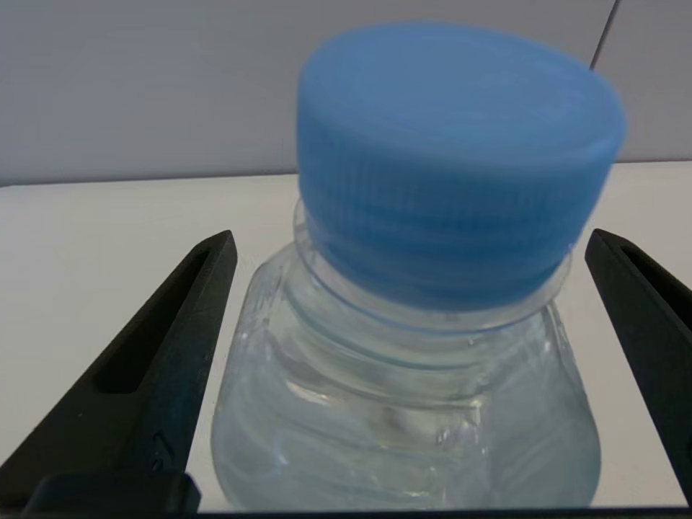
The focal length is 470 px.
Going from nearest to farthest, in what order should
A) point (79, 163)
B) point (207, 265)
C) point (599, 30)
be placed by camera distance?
1. point (207, 265)
2. point (599, 30)
3. point (79, 163)

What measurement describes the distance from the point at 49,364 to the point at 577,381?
250 millimetres

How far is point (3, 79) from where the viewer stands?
278 mm

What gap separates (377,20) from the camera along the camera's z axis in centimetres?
27.5

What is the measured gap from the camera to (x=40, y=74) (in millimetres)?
278

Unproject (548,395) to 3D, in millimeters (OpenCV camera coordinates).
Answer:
(94, 63, 207)

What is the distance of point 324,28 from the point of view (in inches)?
10.85

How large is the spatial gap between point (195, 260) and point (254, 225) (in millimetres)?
192

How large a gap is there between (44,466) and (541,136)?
0.340 m

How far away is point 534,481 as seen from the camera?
179 mm

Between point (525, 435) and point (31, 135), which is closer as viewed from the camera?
point (525, 435)

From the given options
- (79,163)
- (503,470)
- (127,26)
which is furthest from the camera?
(79,163)

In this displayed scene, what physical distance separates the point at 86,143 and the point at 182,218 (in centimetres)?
7.9

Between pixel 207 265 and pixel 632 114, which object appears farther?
pixel 632 114

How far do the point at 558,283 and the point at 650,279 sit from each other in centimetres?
18.7

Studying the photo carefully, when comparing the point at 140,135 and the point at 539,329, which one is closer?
the point at 539,329

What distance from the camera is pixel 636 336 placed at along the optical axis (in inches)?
3.72

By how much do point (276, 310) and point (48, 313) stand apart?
114mm

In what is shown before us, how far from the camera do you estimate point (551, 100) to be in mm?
321

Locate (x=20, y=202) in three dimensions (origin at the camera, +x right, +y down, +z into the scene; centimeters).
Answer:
(-20.5, -3.6, 30.9)

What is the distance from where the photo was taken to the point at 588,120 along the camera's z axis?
32.9cm

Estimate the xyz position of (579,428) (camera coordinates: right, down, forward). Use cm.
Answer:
(10.6, 7.7, 20.1)

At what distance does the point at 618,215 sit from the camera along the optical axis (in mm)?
322
